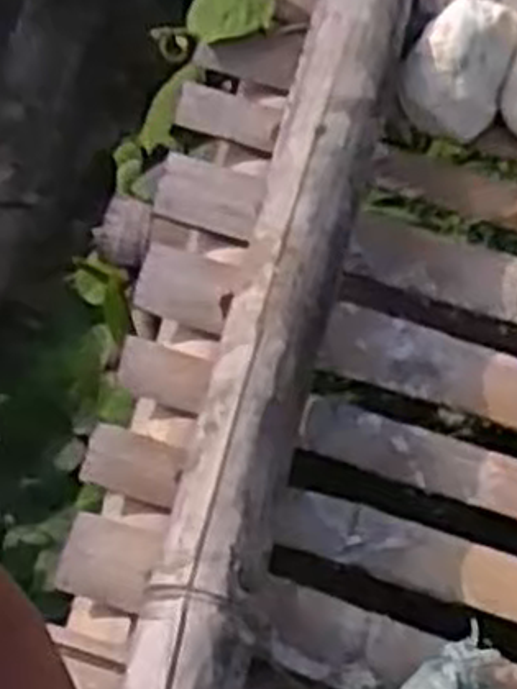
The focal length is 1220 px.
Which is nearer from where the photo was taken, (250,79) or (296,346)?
(296,346)

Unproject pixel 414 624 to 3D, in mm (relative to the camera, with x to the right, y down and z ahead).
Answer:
(89, 160, 710)

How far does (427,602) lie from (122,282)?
1.214 feet

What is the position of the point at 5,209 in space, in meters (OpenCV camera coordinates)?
(-0.333, -0.179, 1.586)

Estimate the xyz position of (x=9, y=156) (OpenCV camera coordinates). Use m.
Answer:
(-0.326, -0.246, 1.573)

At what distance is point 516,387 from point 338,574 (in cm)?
17.1

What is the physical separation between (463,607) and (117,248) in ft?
1.278

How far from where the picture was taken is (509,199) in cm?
85.6

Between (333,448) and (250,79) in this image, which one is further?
(250,79)

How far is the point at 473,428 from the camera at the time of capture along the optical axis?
775mm

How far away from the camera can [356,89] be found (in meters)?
0.767

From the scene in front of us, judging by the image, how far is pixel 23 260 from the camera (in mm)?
1595

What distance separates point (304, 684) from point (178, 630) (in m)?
0.120

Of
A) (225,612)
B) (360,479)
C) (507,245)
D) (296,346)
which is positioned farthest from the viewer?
(507,245)

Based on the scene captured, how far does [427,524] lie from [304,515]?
76 mm

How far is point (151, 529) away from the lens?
2.352 ft

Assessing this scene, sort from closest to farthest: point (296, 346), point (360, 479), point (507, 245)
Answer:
point (296, 346) → point (360, 479) → point (507, 245)

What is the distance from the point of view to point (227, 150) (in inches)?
33.53

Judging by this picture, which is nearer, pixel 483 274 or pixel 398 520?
pixel 398 520

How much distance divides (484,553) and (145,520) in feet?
0.667

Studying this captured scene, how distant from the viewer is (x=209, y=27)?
866 mm

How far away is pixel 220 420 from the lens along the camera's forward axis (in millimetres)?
655

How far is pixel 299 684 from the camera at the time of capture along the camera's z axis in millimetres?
685
